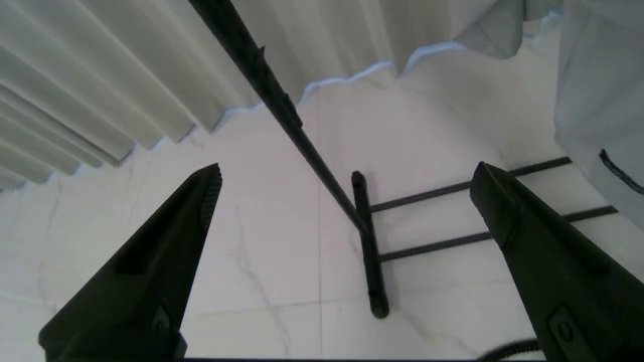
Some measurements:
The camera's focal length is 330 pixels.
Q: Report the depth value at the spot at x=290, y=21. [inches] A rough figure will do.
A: 42 in
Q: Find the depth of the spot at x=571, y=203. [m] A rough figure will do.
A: 0.75 m
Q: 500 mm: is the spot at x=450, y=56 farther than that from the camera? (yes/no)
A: yes
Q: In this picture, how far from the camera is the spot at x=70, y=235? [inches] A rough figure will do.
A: 54 in
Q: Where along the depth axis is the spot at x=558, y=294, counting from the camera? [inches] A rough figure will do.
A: 6 in
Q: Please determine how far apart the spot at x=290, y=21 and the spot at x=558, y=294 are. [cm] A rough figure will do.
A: 111 cm
